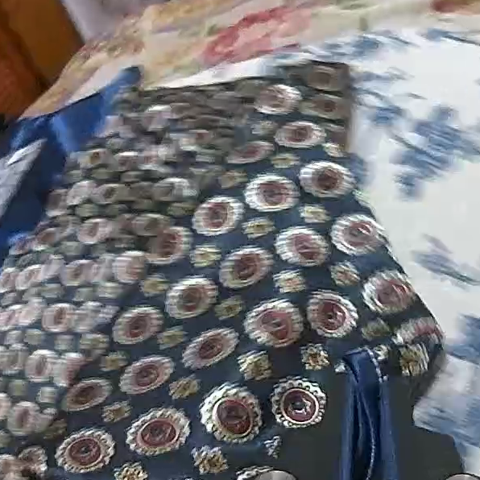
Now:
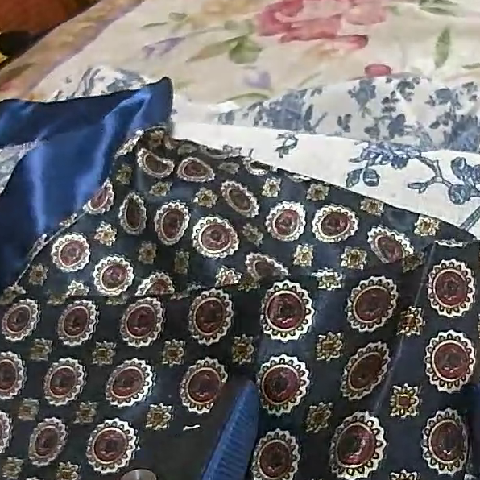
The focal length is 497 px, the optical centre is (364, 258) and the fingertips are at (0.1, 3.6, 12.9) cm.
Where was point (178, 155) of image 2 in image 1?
[155, 92]
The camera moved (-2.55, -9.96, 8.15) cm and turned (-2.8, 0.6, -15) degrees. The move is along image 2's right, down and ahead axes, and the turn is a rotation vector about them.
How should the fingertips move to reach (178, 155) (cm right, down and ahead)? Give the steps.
Match in image 1: (155, 92)
Lens distortion: too large to triangulate
Depth ≈ 17.2 cm
Right of the camera ≈ -6.9 cm
Down from the camera ≈ -3.8 cm
From the fingertips = (right, down, depth) − fingertips = (-6.9, -3.8, 17.2) − (0.1, 3.6, 12.9) = (-7.0, -7.4, 4.3) cm
Would closing now pinch that exact spot? no
